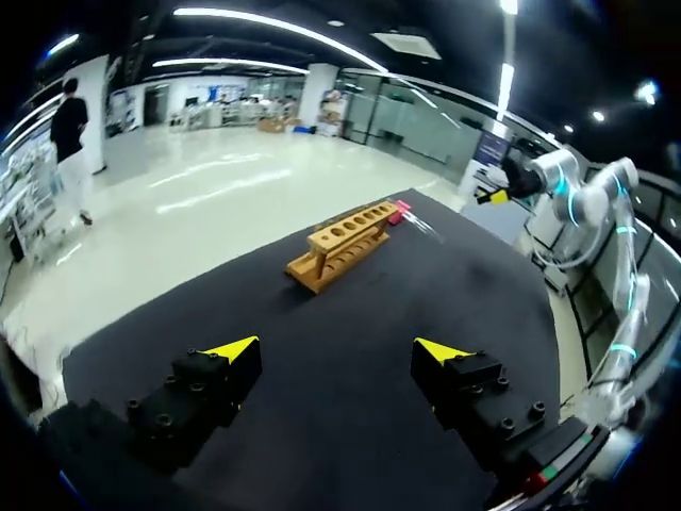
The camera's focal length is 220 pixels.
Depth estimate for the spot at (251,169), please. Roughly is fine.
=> Approximately 294 cm.
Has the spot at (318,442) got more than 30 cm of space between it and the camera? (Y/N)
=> N
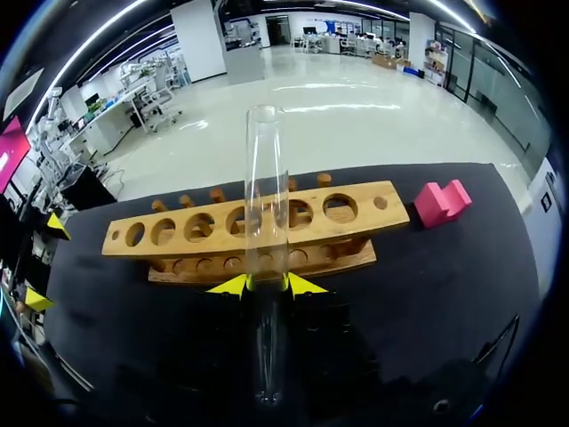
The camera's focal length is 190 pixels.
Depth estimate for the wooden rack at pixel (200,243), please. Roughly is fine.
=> Approximately 11 cm.
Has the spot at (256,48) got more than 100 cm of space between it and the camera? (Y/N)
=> Y
